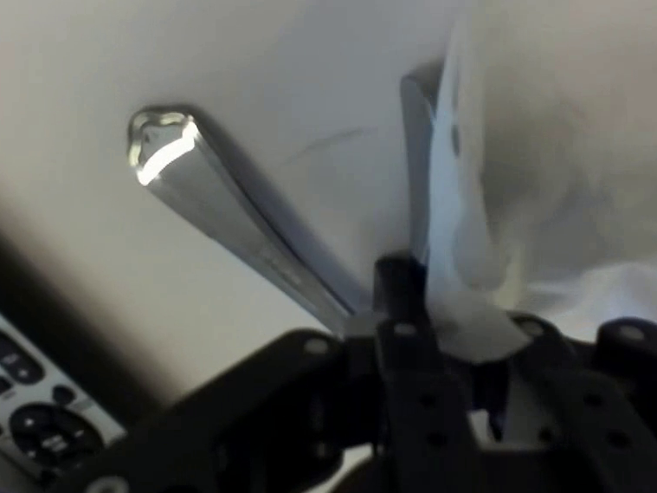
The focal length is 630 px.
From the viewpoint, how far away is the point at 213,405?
0.332 ft

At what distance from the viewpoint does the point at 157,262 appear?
0.173 meters

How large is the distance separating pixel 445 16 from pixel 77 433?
0.493ft

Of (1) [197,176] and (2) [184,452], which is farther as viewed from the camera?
(1) [197,176]

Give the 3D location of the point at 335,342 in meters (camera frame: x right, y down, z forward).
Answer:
(0.001, 0.018, 0.121)

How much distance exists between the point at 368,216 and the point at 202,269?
4.9 cm

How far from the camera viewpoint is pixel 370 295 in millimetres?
173

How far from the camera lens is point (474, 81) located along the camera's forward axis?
0.139 meters

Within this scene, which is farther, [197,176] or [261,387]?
[197,176]

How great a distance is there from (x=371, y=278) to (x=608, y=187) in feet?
0.201

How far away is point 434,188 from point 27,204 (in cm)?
10.7

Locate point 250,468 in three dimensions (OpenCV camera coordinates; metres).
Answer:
(-0.013, 0.036, 0.103)

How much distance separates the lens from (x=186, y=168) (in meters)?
0.154

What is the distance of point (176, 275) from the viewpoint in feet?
0.576

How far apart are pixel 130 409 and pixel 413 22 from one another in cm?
13.5

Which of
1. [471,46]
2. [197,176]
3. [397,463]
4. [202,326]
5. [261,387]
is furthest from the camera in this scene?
[202,326]

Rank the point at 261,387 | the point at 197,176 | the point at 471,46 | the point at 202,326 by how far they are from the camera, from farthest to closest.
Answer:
the point at 202,326, the point at 197,176, the point at 471,46, the point at 261,387

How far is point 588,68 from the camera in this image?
5.41 inches

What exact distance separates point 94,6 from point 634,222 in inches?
5.27

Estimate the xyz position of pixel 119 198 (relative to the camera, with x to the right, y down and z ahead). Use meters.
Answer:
(-0.055, -0.012, 0.163)

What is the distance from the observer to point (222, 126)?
149 millimetres

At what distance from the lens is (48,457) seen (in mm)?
191

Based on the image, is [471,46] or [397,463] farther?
[471,46]
